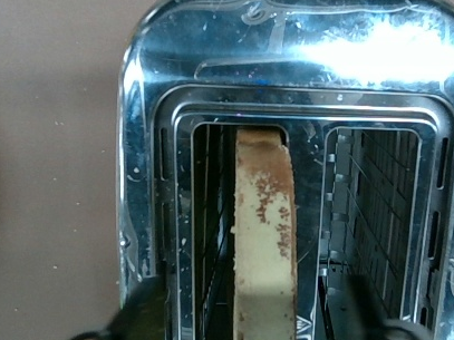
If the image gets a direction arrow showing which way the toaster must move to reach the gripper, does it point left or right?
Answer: left
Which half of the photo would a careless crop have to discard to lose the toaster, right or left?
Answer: right
